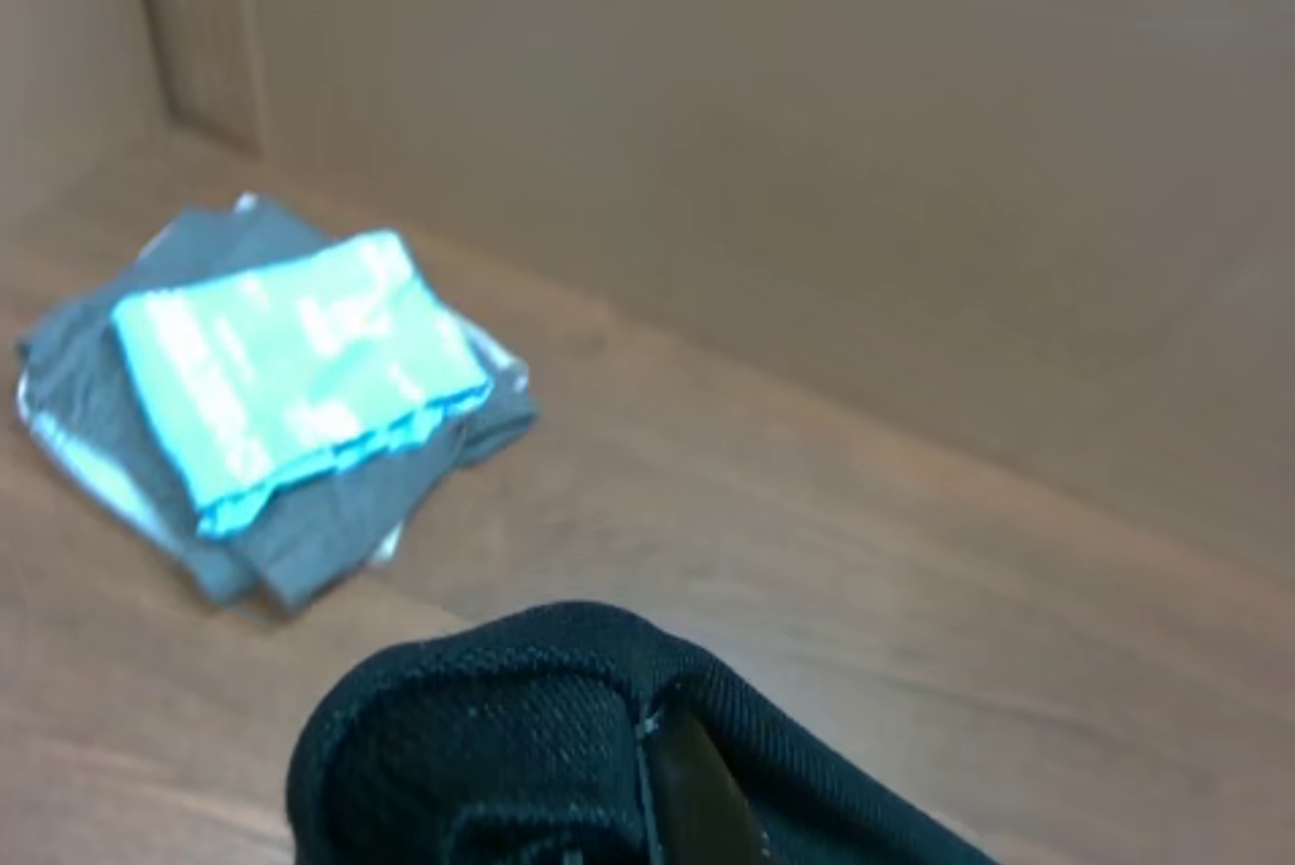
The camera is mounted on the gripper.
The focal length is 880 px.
With the cloth at pixel (x=329, y=521) as reference, answer right or left: where is the fabric at pixel (x=570, y=665) in the image?

right

versus the light blue garment at pixel (x=304, y=367), is the fabric at pixel (x=570, y=665) farther or closer in camera depth?

closer

In the image, going from the fabric at pixel (x=570, y=665) to the light blue garment at pixel (x=304, y=367), is the direction up or down?

up

Which is it in the photo: is the cloth at pixel (x=329, y=521) up or down from the light blue garment at pixel (x=304, y=367)?

down

Using the fabric at pixel (x=570, y=665) as the anchor, say whether the light blue garment at pixel (x=304, y=367) is right or left of it in the image.

left

Would you say the light blue garment at pixel (x=304, y=367) is narrower than 20 inches?

yep

